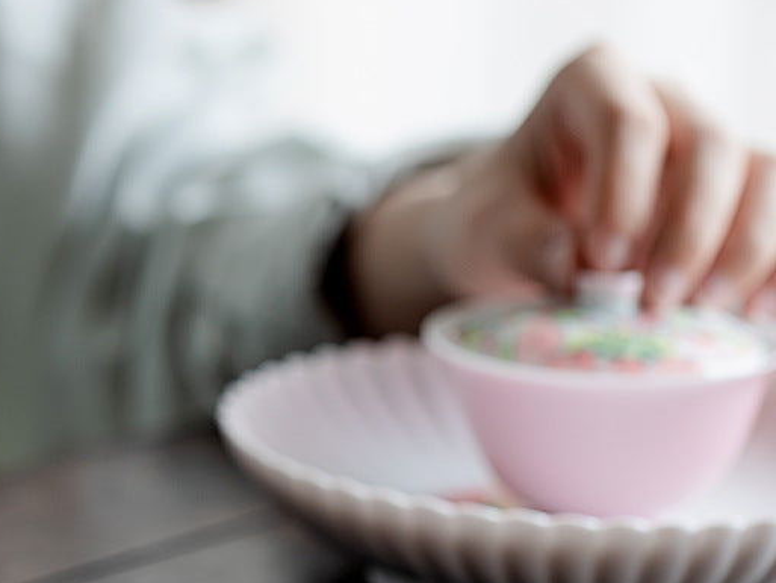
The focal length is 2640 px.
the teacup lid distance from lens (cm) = 76.9
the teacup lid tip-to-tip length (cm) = 9.1
